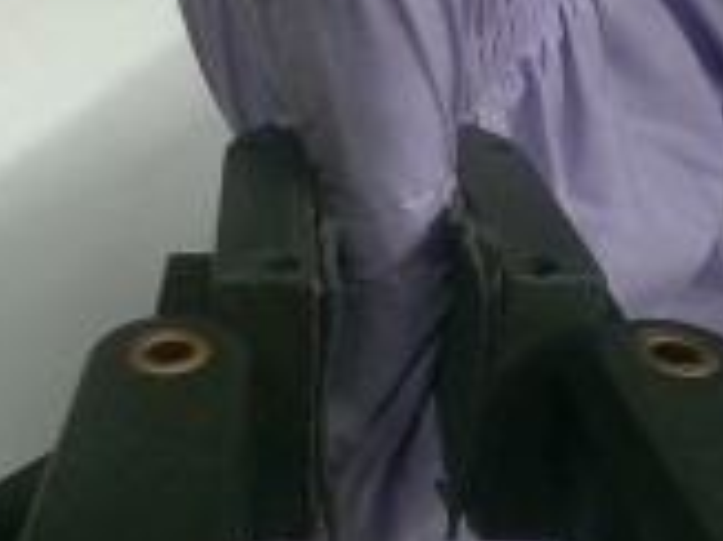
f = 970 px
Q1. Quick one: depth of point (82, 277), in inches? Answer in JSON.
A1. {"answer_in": 10.1}

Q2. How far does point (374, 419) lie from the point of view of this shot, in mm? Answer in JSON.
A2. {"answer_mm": 92}

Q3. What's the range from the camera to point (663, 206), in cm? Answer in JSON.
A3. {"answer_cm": 16.1}

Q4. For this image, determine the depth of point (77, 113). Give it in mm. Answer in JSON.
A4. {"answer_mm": 286}

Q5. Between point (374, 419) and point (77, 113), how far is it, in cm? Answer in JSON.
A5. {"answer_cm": 22.1}

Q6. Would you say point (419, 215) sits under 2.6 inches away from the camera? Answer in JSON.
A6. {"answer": false}

